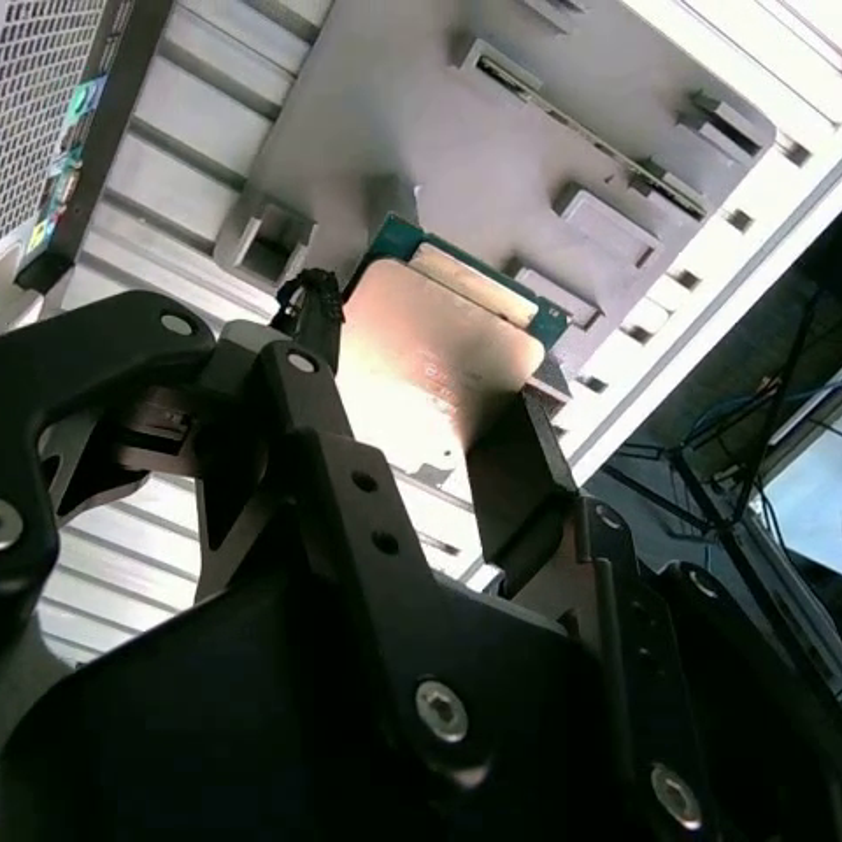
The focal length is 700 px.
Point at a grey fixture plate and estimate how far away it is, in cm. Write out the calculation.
Location: (383, 106)
Opposite edges: (309, 58), (685, 244)
Size in pixels = sqrt((685 - 309)^2 + (244 - 58)^2) = 419 px
Physical size ≈ 21.4 cm
Depth = focal length * physical size / size in pixels = 700 * 21.4 / 419 = 35.8 cm
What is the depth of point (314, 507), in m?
0.084
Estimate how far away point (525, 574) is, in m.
0.127
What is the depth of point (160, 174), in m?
0.356
